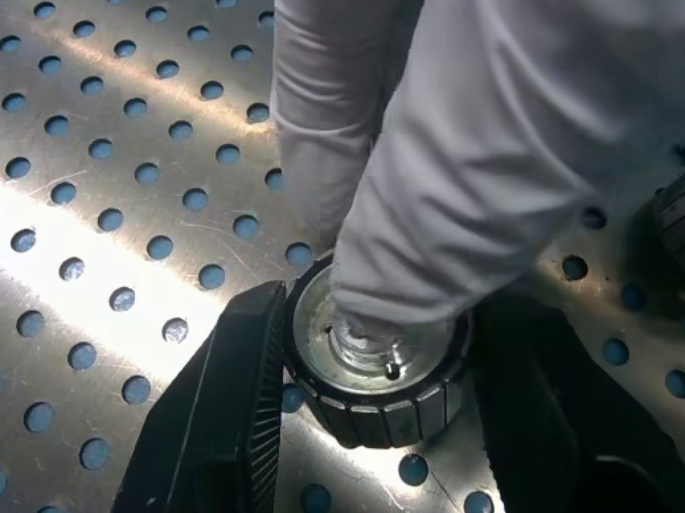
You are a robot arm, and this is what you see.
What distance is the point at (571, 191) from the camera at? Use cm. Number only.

5.5

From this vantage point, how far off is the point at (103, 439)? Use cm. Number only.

11.4

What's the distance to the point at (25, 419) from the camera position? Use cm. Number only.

11.4

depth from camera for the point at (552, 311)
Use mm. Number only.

83

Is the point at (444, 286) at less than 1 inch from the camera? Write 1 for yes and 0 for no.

0

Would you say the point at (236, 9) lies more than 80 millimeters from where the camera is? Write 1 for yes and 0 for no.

1

